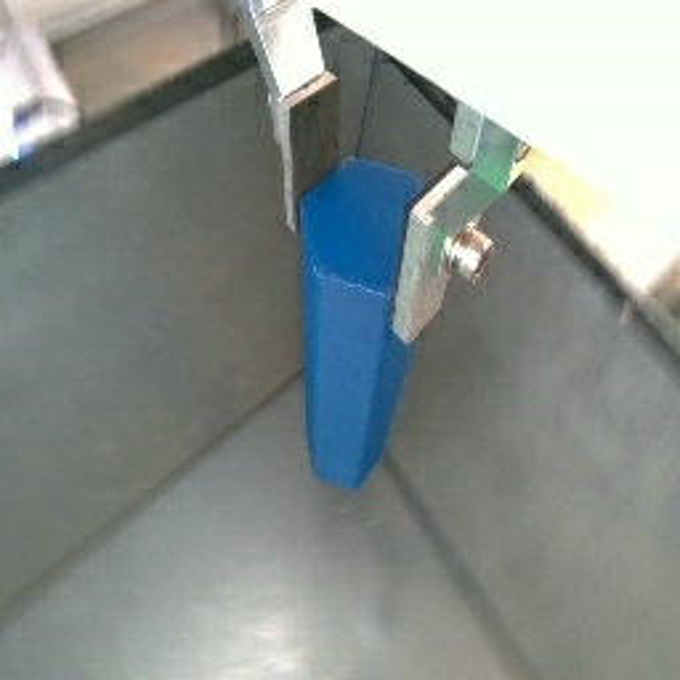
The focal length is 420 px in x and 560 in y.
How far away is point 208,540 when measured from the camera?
0.36 metres

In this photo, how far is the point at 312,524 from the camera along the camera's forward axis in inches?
14.78

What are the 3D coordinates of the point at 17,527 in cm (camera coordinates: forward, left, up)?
(32.3, 24.7, -10.9)

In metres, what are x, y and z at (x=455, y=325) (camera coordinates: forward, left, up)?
(0.358, -0.106, 0.011)

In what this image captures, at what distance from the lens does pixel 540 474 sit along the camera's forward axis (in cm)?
32.6

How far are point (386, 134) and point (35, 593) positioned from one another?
1.397ft

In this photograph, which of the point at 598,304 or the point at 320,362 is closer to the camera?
the point at 320,362

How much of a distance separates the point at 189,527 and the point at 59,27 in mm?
600

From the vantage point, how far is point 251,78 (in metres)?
0.34

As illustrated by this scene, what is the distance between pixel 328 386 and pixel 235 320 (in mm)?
225

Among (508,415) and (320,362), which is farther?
(508,415)

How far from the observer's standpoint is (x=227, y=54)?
0.33 metres

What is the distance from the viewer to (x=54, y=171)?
0.958ft

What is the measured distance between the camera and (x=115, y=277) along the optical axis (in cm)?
32.3

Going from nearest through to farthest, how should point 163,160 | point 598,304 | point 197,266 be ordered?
point 598,304 → point 163,160 → point 197,266

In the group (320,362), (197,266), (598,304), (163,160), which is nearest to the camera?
(320,362)

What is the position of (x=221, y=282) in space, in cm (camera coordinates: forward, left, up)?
(36.4, 9.6, 3.9)

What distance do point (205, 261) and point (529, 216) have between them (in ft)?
0.87

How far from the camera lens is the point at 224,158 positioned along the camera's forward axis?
34.4 centimetres

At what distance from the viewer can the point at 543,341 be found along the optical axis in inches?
12.73

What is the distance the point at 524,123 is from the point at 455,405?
0.31 meters

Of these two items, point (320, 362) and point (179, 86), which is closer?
point (320, 362)

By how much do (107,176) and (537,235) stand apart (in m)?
0.33
